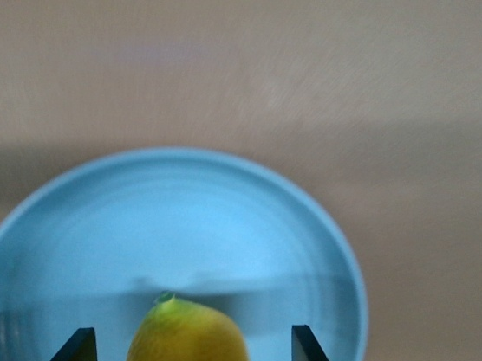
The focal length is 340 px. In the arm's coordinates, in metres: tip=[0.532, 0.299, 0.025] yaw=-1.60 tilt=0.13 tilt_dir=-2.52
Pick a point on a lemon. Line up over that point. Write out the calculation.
Lemon: pixel (186, 360)
Where the gripper would land: (195, 331)
Error right in the image ≈ -0.003 m
Error up in the image ≈ 0.003 m
Image right, in the arm's axes = (cos(yaw), sin(yaw)) = (cos(-1.60), sin(-1.60)) = (-0.029, -1.000)
Image up, in the arm's axes = (-sin(yaw), cos(yaw)) = (1.000, -0.029)
Move = error right × image right + error up × image up = -0.003 × (-0.029, -1.000) + 0.003 × (1.000, -0.029) = (0.003, 0.003) m
Target = tip + move = (0.532, 0.299) + (0.003, 0.003) = (0.535, 0.302) m
Distance to move = √(0.003² + 0.003²) = 0.004 m
Lined up to begin with (within 0.02 m)? 0.004 < 0.02, so yes
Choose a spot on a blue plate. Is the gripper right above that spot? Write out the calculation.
Blue plate: pixel (198, 225)
Where the gripper would land: (195, 331)
Error right in the image ≈ 0.004 m
Error up in the image ≈ 0.047 m
Image right, in the arm's axes = (cos(yaw), sin(yaw)) = (cos(-1.60), sin(-1.60)) = (-0.029, -1.000)
Image up, in the arm's axes = (-sin(yaw), cos(yaw)) = (1.000, -0.029)
Move = error right × image right + error up × image up = 0.004 × (-0.029, -1.000) + 0.047 × (1.000, -0.029) = (0.047, -0.005) m
Target = tip + move = (0.532, 0.299) + (0.047, -0.005) = (0.579, 0.294) m
Distance to move = √(0.047² + (-0.005)²) = 0.047 m
Lined up (within 0.02 m)? 0.047 ≥ 0.02, so no
